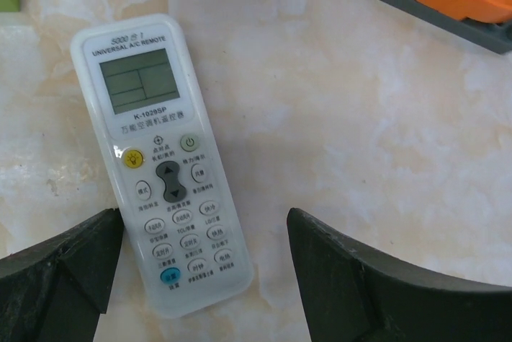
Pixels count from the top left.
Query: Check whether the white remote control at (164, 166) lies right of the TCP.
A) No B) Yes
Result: A)
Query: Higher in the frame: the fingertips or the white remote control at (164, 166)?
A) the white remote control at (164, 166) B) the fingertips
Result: A)
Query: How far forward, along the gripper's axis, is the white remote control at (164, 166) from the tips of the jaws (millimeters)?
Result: 9 mm.
